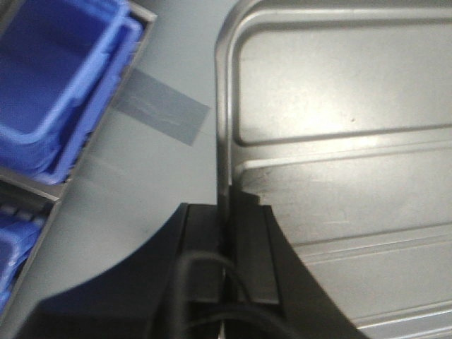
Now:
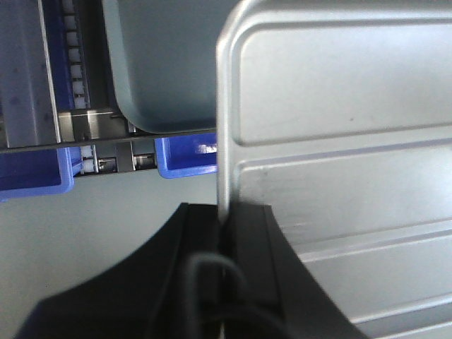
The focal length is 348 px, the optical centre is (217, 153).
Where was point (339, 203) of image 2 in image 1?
[336, 201]
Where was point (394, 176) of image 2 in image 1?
[391, 175]
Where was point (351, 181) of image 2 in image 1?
[348, 180]
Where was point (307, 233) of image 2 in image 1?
[305, 232]
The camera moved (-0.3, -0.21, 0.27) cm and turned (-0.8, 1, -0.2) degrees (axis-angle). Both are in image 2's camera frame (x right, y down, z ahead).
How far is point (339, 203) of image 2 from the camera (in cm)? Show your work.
In image 1: (336, 201)
Lens distortion: small
Corrected for the turn = (336, 201) rotated by (0.8, -1, 0.2) degrees = (329, 196)
Shift in x = 329 − 339 = -10 px
Pixels from centre = 329 − 217 = 112 px
Depth = (focal length × move right − pixels from centre × move ahead) / shift = (348 × (-0.3) − 112 × 0.27) / (-10) = (-104.4 − 30.24) / (-10) = -134.64 / (-10) = 13.5 cm
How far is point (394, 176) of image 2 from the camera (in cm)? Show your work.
In image 1: (391, 175)
Lens distortion: small
Corrected for the turn = (391, 175) rotated by (0.8, -1, 0.2) degrees = (383, 171)
Shift in x = 383 − 394 = -11 px
Pixels from centre = 383 − 217 = 166 px
Depth = (focal length × move right − pixels from centre × move ahead) / shift = (348 × (-0.3) − 166 × 0.27) / (-11) = (-104.4 − 44.82) / (-11) = -149.22 / (-11) = 13.6 cm
